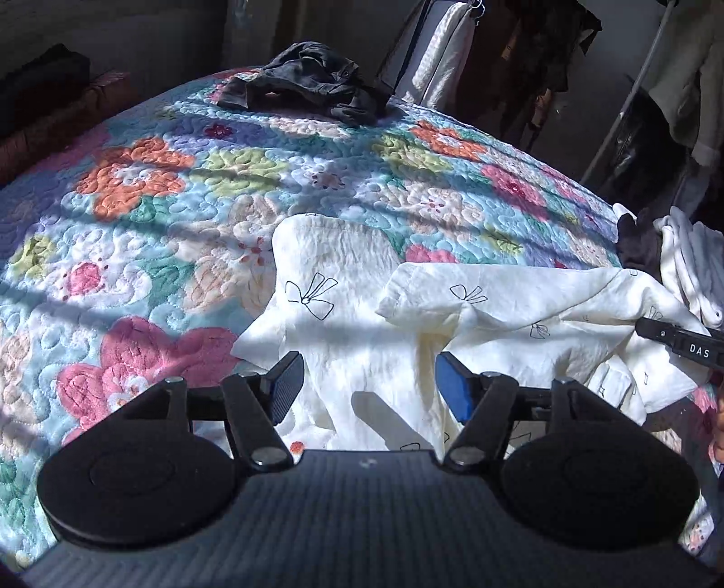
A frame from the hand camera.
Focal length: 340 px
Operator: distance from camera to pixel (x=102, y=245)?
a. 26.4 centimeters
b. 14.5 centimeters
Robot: a.
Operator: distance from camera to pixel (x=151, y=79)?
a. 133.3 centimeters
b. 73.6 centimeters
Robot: b.
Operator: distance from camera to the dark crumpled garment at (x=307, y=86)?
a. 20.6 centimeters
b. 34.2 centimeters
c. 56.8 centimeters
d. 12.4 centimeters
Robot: c.
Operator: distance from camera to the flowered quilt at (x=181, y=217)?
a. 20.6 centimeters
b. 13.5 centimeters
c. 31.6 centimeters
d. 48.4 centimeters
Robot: c.
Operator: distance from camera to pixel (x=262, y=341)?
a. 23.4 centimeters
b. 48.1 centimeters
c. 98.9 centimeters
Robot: a.
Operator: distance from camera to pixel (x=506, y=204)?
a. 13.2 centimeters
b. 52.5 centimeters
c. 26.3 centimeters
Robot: b.
